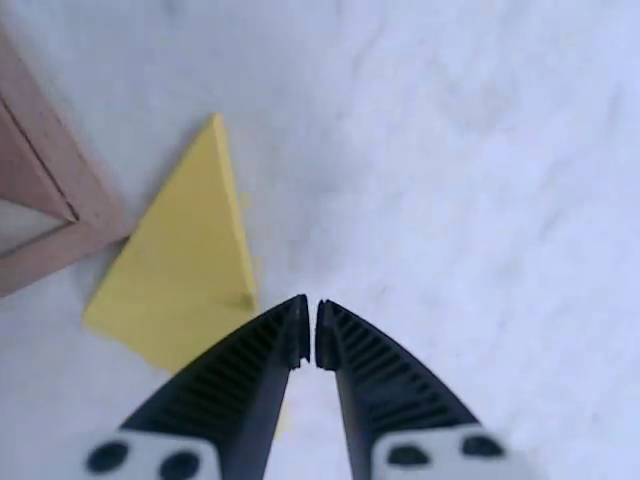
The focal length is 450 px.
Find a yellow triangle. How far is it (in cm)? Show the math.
Location: (176, 292)
Opposite edges: (145, 215), (255, 285)
Size in pixels = √((255 − 145)² + (285 − 215)²) = 130 px
True size ≈ 3.8 cm
Depth = focal length × true size / size in pixels = 450 × 3.8 / 130 = 13.2 cm
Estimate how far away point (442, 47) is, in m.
0.124
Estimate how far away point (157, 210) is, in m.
0.133
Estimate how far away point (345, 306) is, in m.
0.140
